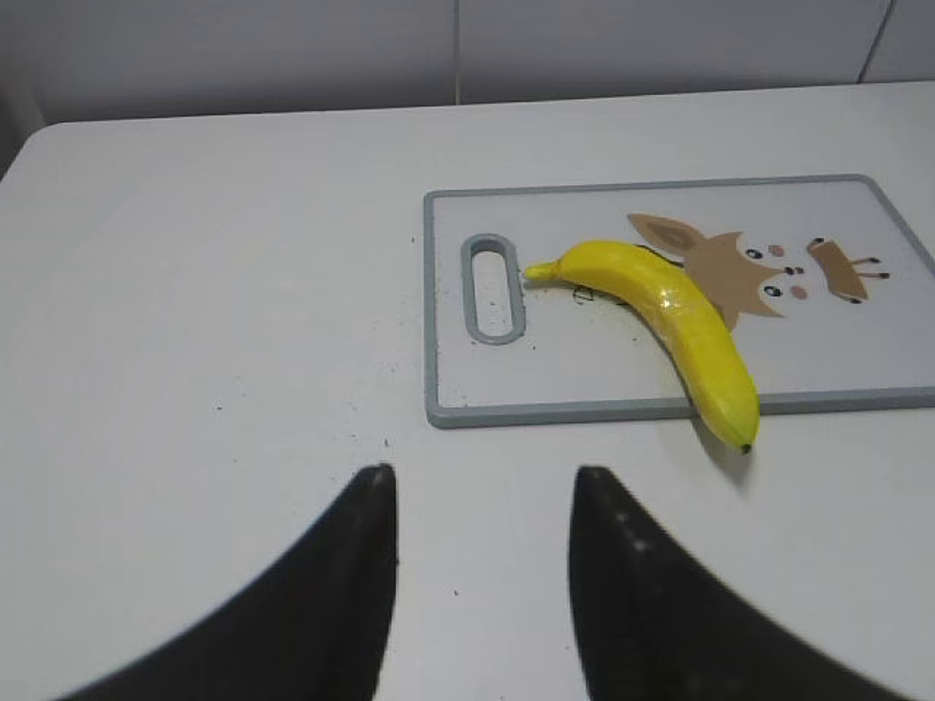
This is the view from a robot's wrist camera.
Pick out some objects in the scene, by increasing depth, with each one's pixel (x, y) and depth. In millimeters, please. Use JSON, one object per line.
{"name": "yellow banana", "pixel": [719, 384], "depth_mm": 407}
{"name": "gray cutting board", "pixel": [827, 294], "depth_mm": 504}

